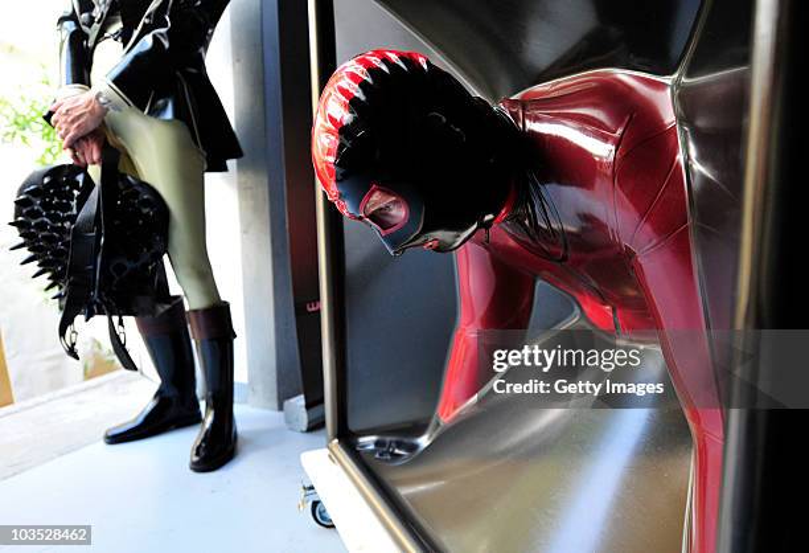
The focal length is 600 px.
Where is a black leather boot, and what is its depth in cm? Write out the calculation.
Location: (214, 388)
Endpoints: (214, 306), (214, 470)
Size in the image = 470 - 306 = 164 px
Physical size ~ 37.0 cm
Distance = focal length * physical size / size in the image = 600 * 37.0 / 164 = 135.4 cm
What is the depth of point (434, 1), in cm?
76.9
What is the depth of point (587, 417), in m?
0.819
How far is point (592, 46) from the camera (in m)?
0.661
